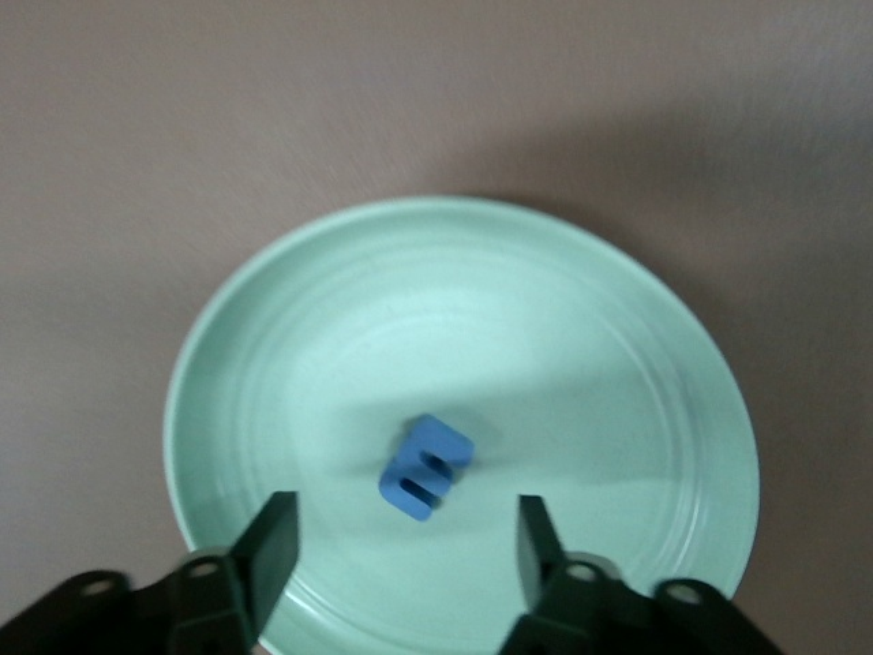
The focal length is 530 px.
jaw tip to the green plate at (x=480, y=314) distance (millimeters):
74
